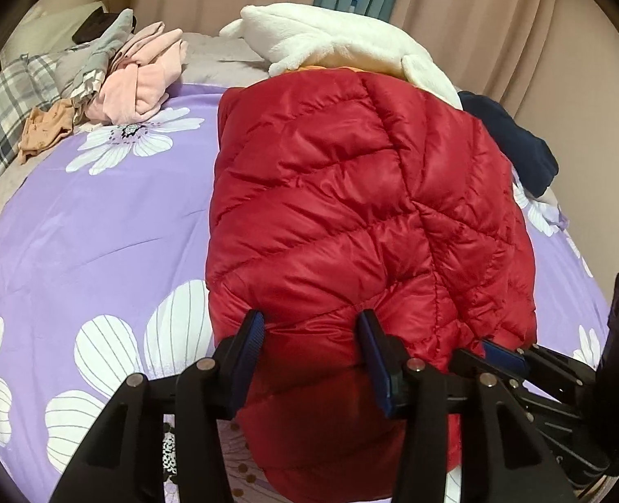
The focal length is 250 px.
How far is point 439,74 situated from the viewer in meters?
0.406

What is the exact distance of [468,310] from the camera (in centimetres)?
12.2

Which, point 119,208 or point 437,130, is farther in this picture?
point 119,208

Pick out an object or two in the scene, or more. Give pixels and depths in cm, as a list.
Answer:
- navy garment (513, 142): 37.8 cm
- red puffer jacket (354, 215): 11.2 cm
- purple flowered bedspread (101, 231): 17.6 cm
- white fleece (334, 40): 31.7 cm

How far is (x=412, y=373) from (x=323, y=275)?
0.055 m

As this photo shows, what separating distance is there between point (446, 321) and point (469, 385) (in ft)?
0.194

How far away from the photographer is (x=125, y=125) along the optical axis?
293 mm

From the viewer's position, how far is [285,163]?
4.66 inches

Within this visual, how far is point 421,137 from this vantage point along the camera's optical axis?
0.111 metres

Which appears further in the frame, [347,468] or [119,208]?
[119,208]

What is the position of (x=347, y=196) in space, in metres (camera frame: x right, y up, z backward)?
(0.017, 0.025, -0.111)

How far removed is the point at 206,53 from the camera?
0.428 m

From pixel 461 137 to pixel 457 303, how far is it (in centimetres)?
9.5

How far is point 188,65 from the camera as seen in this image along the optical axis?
1.250 ft

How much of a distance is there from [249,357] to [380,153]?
106 millimetres

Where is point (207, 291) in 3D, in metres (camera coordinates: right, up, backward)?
(-0.072, -0.028, -0.166)

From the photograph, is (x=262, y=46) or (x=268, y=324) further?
(x=262, y=46)

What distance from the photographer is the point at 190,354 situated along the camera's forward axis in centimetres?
13.5
